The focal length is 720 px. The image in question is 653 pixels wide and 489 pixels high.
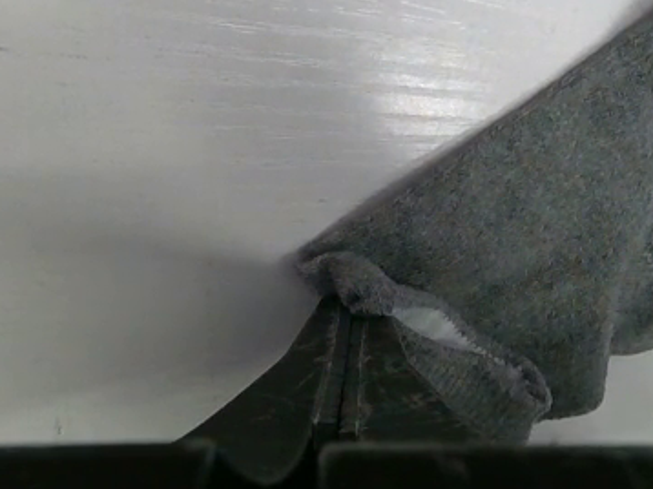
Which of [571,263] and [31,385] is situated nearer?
[31,385]

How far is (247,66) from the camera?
4.69 inches

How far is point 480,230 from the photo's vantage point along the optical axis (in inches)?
5.94

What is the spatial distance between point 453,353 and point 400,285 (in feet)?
0.077

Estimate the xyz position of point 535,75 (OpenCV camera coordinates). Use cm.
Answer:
(4.2, -3.4, 13.9)

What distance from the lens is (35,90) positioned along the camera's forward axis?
11.0 centimetres

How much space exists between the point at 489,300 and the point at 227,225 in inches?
2.55

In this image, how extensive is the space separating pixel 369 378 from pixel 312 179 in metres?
0.048

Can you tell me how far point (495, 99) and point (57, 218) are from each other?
0.083m

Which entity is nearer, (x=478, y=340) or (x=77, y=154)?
(x=77, y=154)

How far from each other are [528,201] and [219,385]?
0.251 feet

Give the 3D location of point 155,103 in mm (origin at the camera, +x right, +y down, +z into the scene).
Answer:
(-27, -23, 117)

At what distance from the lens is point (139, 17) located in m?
0.110

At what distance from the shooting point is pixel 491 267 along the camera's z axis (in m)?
0.157

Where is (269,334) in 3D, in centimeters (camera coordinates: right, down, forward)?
(-1.2, 1.9, 15.0)

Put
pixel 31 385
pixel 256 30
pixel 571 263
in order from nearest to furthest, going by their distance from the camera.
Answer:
1. pixel 256 30
2. pixel 31 385
3. pixel 571 263

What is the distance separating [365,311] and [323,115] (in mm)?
37

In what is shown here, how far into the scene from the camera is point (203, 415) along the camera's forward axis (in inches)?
6.13

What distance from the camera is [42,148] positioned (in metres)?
0.116

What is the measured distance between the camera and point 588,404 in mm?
183

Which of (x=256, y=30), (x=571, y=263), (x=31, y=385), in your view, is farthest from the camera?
(x=571, y=263)

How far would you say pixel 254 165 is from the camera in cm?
12.9

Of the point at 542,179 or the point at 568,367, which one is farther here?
the point at 568,367
